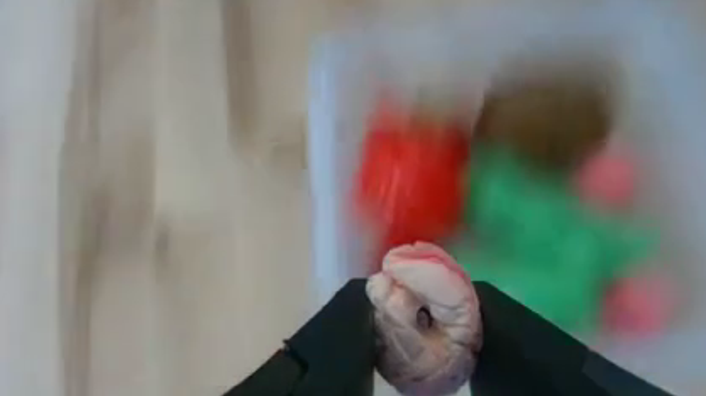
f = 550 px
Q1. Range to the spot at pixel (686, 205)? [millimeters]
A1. 307

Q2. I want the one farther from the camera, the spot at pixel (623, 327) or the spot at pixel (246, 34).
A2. spot at pixel (246, 34)

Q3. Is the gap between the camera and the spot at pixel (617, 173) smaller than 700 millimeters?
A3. yes

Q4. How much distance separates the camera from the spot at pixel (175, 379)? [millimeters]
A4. 295

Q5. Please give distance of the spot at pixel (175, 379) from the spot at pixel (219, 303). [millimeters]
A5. 46

